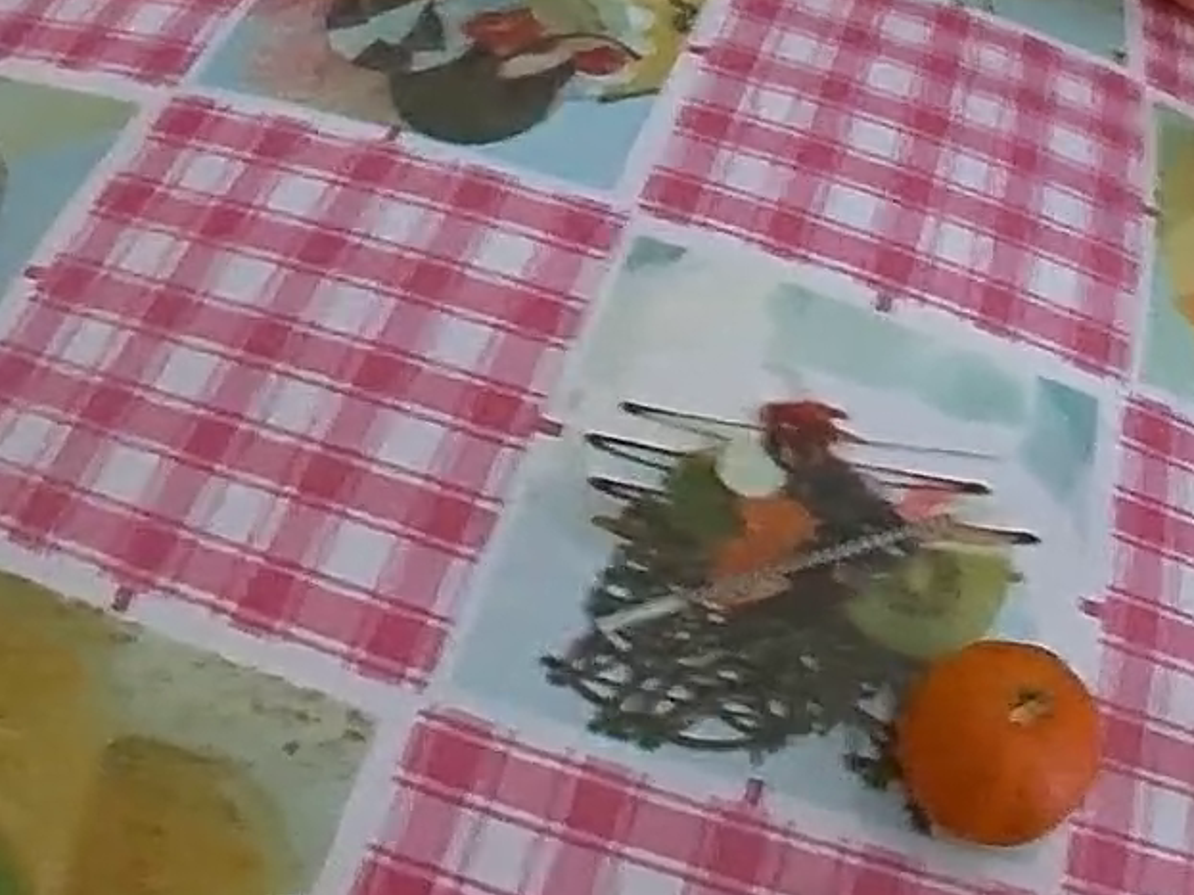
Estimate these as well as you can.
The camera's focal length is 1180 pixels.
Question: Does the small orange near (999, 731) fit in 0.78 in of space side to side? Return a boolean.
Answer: False

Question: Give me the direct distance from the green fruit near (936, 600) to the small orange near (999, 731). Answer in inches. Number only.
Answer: 1.8

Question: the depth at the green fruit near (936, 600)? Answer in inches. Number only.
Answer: 9.2

